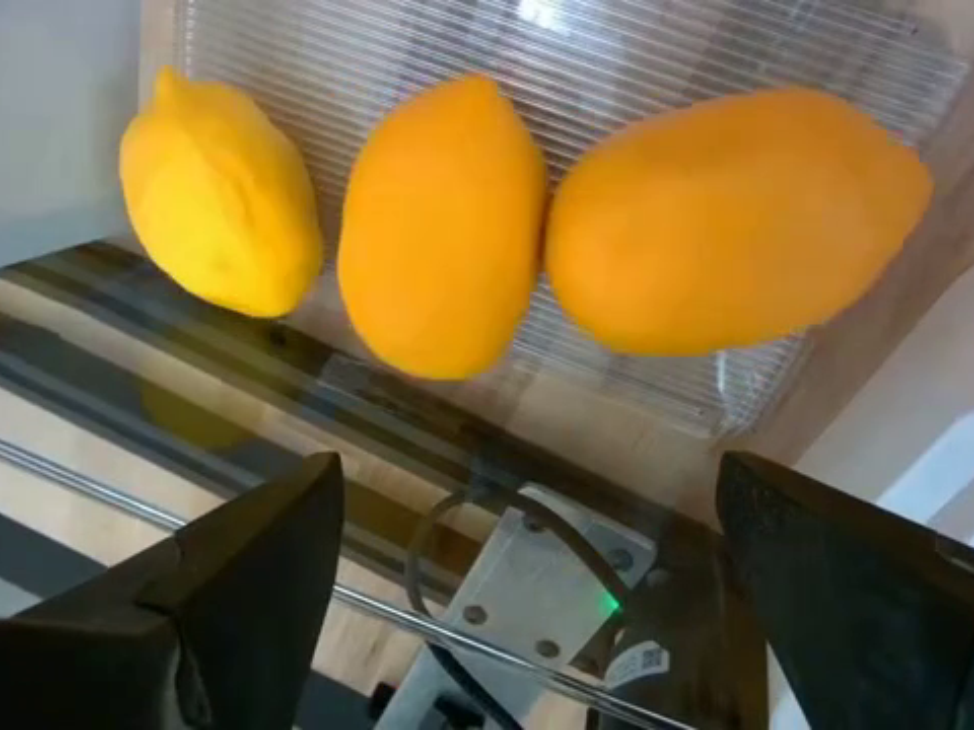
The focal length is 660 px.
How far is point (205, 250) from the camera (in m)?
0.178
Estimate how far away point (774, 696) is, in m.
0.183
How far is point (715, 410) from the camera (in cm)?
21.0
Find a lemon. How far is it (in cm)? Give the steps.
Pixel: (222, 193)
Edge pixels: (176, 280), (269, 120)
Size in pixels = sqrt((269 - 176)^2 + (280 - 120)^2) = 185 px
Actual size: about 5.2 cm
Distance = focal length * actual size / size in pixels = 660 * 5.2 / 185 = 18.6 cm
